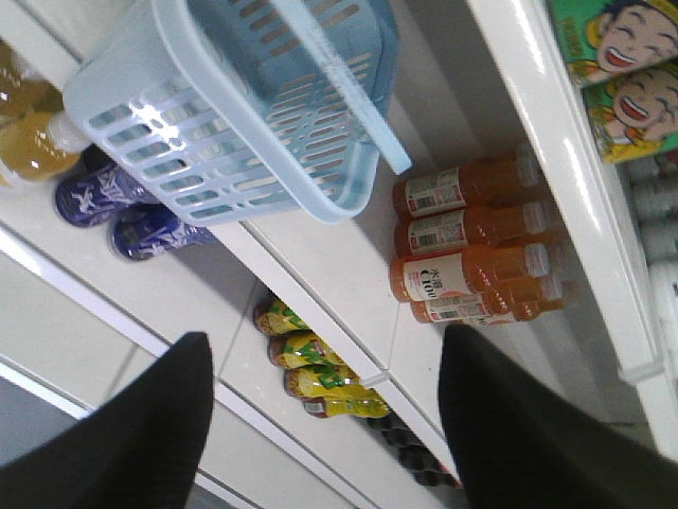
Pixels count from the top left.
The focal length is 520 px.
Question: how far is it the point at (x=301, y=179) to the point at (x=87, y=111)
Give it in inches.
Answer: 5.7

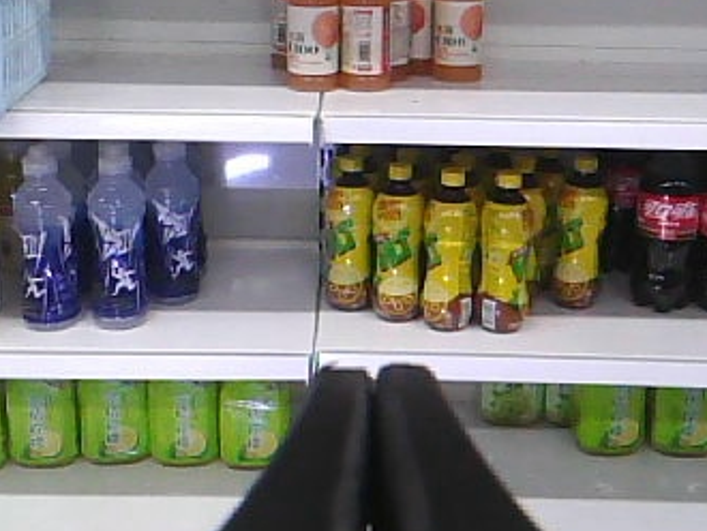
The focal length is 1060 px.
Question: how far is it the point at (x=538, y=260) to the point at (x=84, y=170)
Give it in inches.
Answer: 23.7

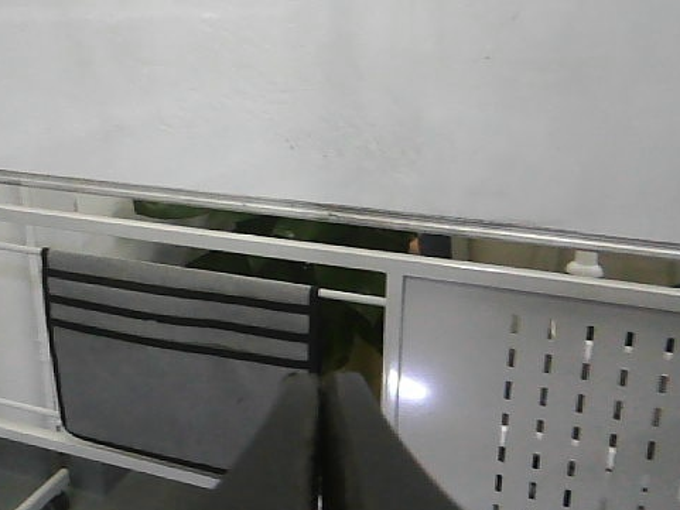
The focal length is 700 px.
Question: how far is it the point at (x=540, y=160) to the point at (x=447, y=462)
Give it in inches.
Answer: 15.2

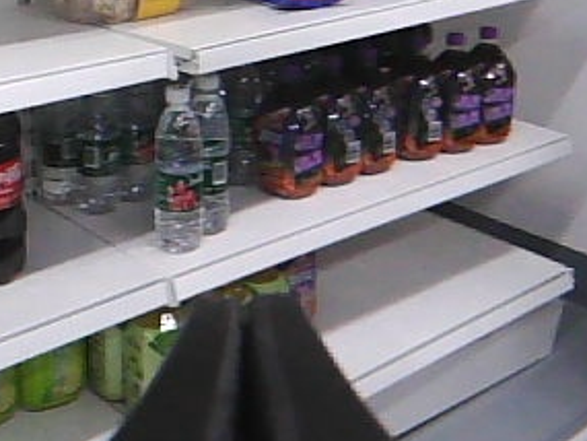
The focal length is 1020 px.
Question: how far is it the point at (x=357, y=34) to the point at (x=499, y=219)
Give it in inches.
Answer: 38.6

